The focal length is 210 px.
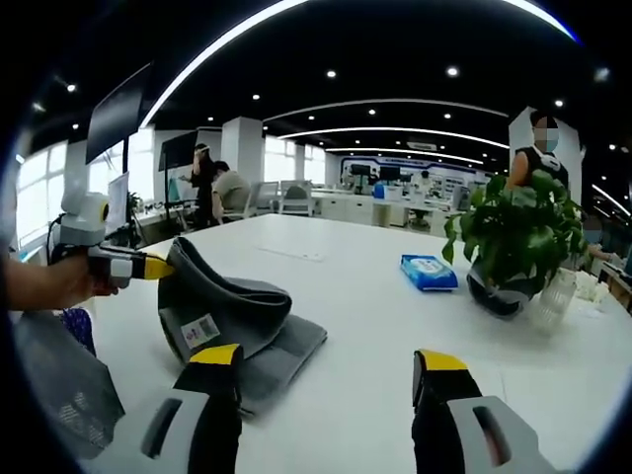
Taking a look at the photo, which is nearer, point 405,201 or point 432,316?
point 432,316

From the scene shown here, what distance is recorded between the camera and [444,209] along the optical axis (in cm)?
246.9

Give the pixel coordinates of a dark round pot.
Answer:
[497, 294]

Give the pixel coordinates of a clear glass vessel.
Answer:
(555,296)

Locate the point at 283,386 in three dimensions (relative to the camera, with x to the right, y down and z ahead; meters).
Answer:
(-0.048, 0.155, 0.206)

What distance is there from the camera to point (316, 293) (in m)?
0.43

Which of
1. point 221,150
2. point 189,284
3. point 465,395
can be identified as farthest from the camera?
point 221,150

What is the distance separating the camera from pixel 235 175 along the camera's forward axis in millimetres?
1952

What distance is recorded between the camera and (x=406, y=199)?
3139 millimetres

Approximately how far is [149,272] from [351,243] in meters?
0.69

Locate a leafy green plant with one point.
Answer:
[513,232]

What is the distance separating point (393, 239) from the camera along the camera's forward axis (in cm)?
89.4

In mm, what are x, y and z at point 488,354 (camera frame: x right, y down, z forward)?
(264, 162, 232)

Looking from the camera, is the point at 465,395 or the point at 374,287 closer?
the point at 465,395

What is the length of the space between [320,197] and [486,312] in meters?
2.84

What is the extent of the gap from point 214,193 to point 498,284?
86.22 inches

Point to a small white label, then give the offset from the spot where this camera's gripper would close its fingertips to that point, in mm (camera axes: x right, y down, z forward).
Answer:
(200, 333), offset (-161, 41, 81)

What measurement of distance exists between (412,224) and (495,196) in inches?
184.95

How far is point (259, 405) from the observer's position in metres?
0.18

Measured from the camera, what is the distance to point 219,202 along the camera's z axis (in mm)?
1872

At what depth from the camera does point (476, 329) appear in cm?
29.6
